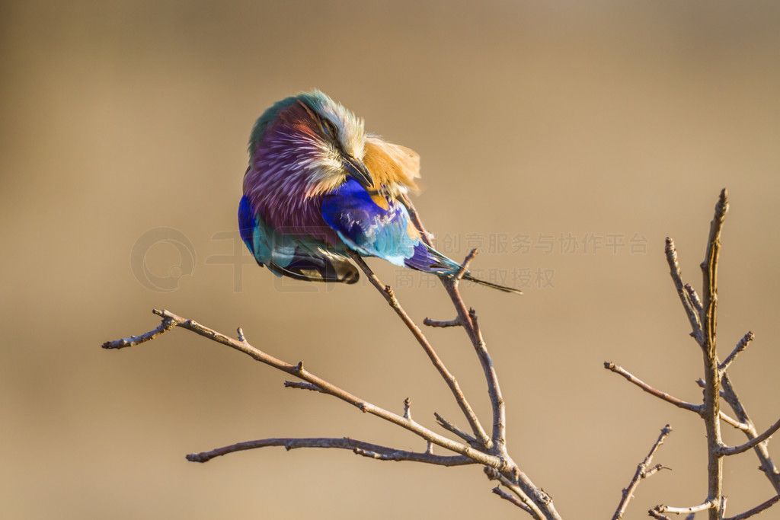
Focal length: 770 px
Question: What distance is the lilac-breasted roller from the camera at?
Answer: By my estimate, the lilac-breasted roller is 25.9 inches from the camera.

